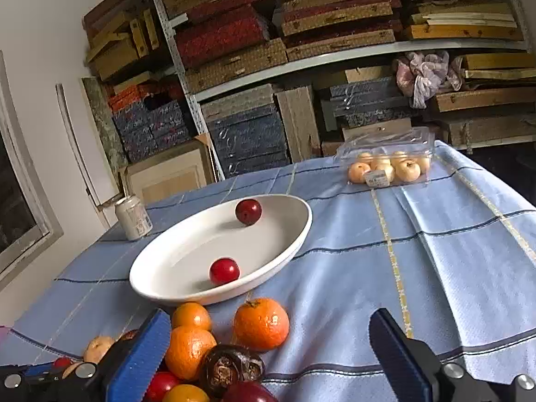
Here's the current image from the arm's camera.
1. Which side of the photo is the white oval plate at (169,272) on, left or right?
left
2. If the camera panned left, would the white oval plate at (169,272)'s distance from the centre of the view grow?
no
